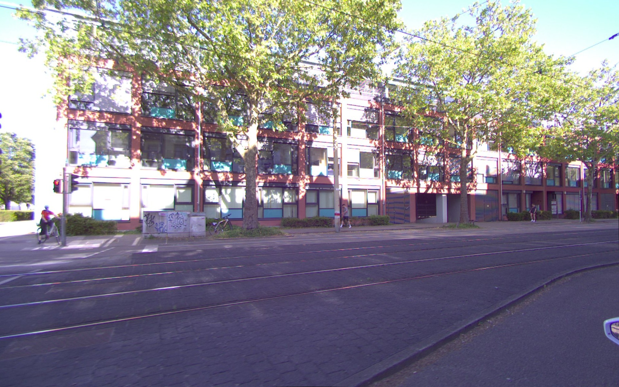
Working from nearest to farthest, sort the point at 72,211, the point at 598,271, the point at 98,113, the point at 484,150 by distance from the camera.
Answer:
the point at 598,271 < the point at 72,211 < the point at 98,113 < the point at 484,150

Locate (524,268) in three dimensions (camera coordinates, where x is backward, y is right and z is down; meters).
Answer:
(-6.62, 4.43, 1.45)

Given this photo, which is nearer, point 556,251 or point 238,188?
point 556,251

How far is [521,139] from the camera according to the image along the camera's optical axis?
2526 cm

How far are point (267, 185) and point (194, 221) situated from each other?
782 centimetres

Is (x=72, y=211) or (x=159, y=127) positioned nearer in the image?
(x=72, y=211)

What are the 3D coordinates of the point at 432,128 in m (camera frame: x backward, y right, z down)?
(-30.25, 11.47, -6.12)

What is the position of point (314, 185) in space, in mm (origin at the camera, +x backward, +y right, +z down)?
(-24930, 242, -797)

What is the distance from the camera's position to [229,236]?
16414 millimetres

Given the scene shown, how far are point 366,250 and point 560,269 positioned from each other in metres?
4.68

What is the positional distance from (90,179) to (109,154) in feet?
6.08

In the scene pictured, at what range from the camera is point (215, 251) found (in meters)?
9.70

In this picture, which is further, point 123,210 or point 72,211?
point 123,210

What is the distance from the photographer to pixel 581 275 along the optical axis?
6299mm

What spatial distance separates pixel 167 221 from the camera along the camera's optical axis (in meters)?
16.7

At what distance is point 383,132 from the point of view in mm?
31876

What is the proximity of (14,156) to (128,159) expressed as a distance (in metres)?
35.6

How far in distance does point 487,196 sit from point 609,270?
2911 centimetres

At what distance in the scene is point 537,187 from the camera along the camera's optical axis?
121 feet

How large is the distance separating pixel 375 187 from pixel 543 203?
24677 millimetres

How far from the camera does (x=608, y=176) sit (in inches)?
1684

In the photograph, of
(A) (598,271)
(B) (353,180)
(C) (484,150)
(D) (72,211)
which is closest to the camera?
(A) (598,271)

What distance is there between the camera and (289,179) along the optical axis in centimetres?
2398
